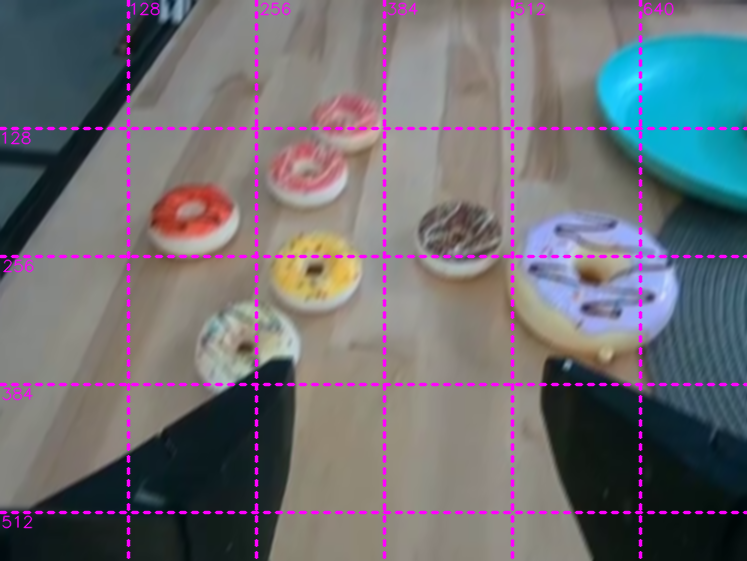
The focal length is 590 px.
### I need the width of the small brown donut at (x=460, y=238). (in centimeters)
~4.5 cm

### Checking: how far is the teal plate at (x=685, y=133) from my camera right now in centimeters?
~40.0 cm

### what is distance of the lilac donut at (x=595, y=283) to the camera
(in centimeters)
~30.5 cm

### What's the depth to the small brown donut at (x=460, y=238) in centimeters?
~31.7 cm

